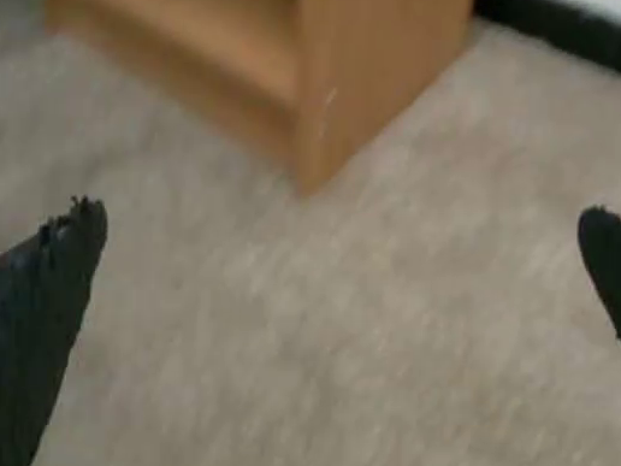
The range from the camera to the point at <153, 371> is 0.369 meters.
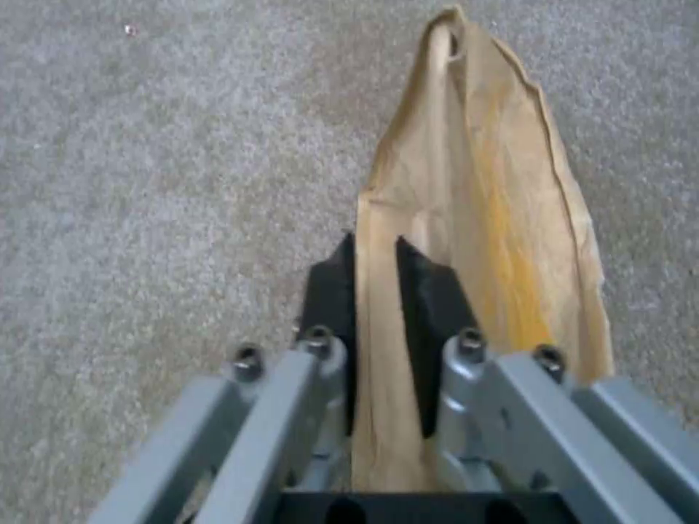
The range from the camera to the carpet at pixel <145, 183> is 0.208 meters.
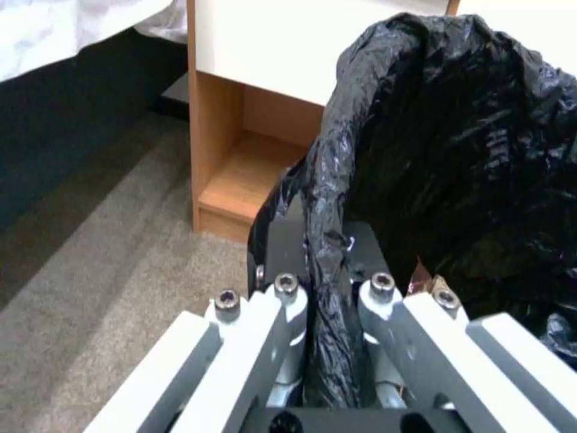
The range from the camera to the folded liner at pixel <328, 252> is 0.100 meters.
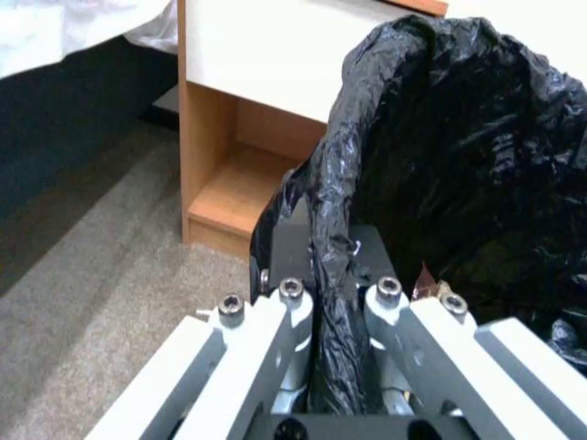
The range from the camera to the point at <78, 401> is 0.420 meters.
